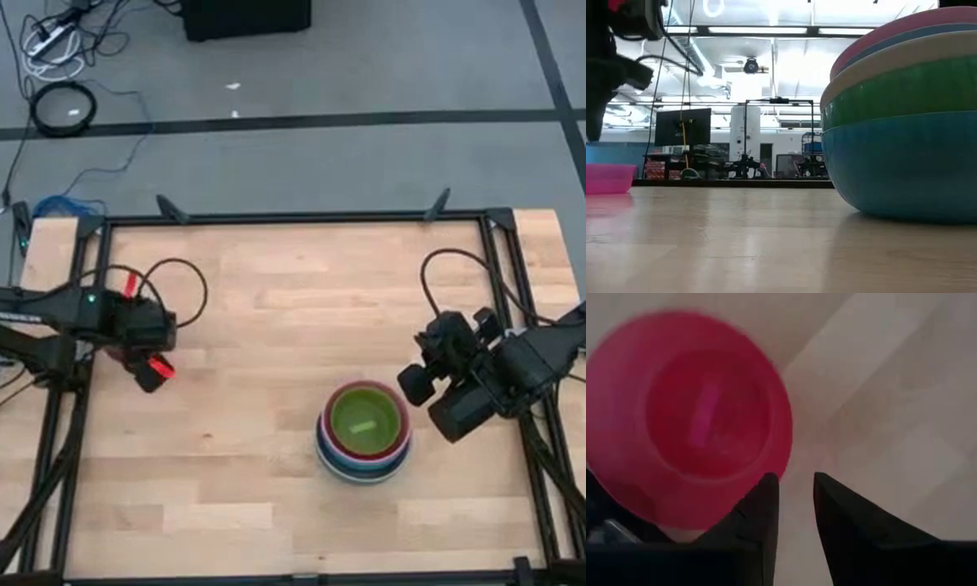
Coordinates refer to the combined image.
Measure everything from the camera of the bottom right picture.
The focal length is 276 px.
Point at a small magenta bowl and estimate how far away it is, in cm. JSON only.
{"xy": [683, 417], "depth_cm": 19.3}
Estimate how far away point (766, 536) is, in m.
0.062
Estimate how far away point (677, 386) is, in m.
0.190
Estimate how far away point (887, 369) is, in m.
0.180
